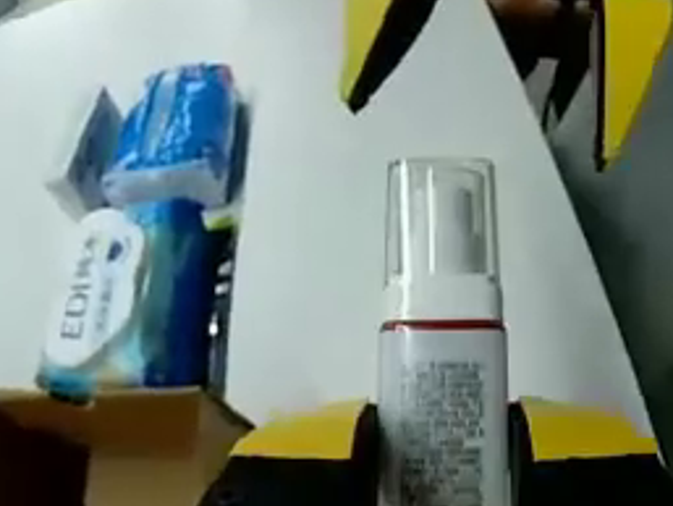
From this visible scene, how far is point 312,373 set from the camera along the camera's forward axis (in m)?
0.333

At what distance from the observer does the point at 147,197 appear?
413 millimetres

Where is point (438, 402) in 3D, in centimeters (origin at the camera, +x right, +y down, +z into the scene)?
(2.0, 3.1, 11.0)

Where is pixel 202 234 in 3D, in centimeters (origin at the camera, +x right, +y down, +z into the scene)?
(-9.5, -1.1, 38.5)

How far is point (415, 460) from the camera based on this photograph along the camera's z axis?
0.351 ft

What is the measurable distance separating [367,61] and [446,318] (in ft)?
0.247

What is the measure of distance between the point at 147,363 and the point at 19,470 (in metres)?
0.112

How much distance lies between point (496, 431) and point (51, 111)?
2.093ft

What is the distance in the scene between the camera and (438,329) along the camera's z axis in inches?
4.57

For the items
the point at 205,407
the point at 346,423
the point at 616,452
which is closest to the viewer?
the point at 616,452

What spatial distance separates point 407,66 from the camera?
490 millimetres

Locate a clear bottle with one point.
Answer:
[441,344]

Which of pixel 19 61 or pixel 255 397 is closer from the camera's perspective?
pixel 255 397

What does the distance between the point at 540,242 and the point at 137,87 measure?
45.2 centimetres

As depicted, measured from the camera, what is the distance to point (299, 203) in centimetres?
41.7

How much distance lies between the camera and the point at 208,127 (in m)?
0.422

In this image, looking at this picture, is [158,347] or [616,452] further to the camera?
[158,347]

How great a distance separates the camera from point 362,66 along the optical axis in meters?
0.148
